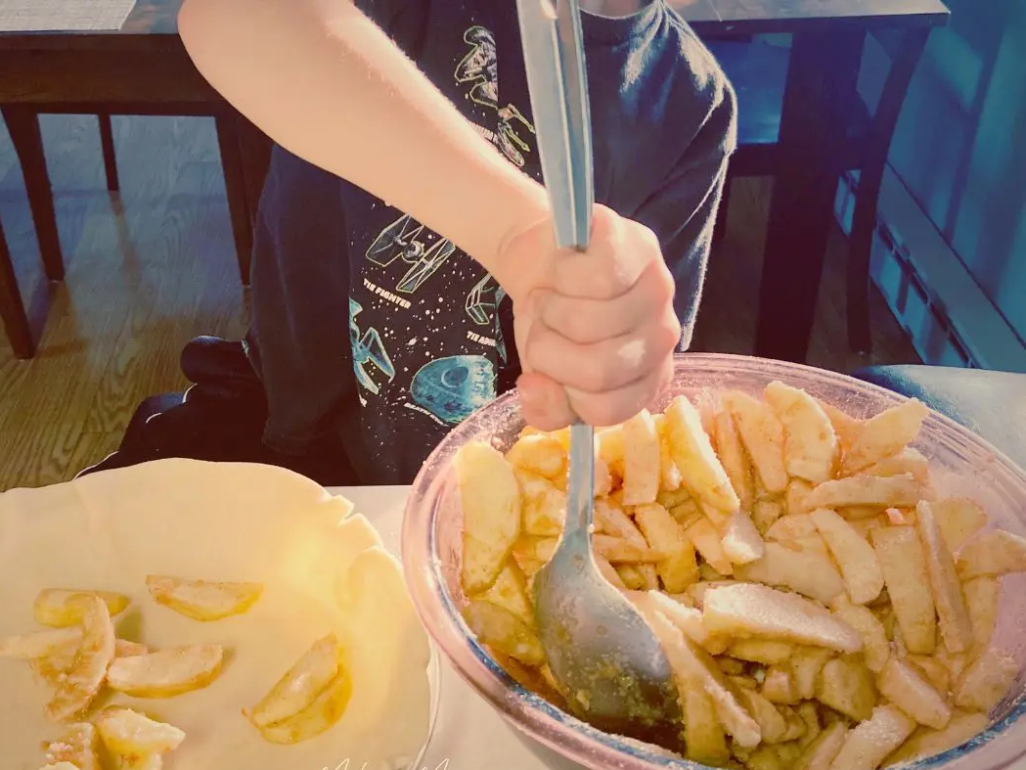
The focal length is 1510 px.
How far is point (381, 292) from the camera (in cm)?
89.2
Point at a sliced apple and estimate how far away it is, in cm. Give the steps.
Position in the image: (85, 664)
Opposite edges: (64, 720), (105, 603)
Apparent size = sqrt((105 - 64)^2 + (720 - 603)^2) = 124 px
Actual size ≈ 5.5 cm
Depth = focal length * actual size / apparent size = 1510 * 5.5 / 124 = 67.0 cm
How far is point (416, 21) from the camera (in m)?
0.841
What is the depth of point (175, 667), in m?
0.665
